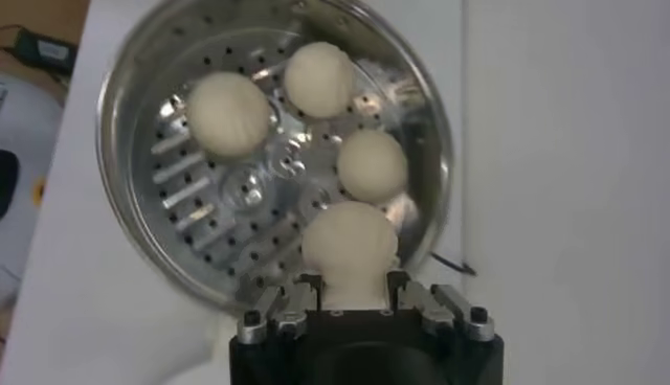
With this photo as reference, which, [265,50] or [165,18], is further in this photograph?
[265,50]

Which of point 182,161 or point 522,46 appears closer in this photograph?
point 182,161

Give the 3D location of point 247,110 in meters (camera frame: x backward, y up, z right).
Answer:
(-0.307, 0.079, -0.080)

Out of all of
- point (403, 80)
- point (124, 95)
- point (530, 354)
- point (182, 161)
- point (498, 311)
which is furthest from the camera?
point (498, 311)

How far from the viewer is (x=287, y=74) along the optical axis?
34.2 centimetres

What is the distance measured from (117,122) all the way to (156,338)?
0.28 metres

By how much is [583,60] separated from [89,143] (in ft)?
2.13

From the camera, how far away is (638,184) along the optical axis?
382mm

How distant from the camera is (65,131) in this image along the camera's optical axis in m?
0.41

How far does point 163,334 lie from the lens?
412 millimetres

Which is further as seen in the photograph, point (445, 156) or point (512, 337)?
point (512, 337)

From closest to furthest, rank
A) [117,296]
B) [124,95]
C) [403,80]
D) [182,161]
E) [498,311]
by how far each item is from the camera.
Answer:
[124,95] → [182,161] → [403,80] → [117,296] → [498,311]

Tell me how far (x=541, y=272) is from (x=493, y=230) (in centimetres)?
10.7

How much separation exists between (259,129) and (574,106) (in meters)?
0.42

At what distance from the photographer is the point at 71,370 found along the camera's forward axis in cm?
37.7

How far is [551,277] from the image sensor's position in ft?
1.49

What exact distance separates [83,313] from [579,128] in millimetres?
652

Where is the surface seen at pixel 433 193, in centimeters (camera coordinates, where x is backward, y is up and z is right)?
(-33.1, 0.6, 9.2)

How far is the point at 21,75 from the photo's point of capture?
40.65 inches

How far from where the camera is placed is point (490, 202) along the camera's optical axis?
1.866 ft

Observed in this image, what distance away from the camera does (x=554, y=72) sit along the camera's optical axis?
0.49 meters

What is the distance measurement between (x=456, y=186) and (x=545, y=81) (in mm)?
207

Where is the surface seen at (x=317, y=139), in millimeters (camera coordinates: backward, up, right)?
(-360, 62, -21)
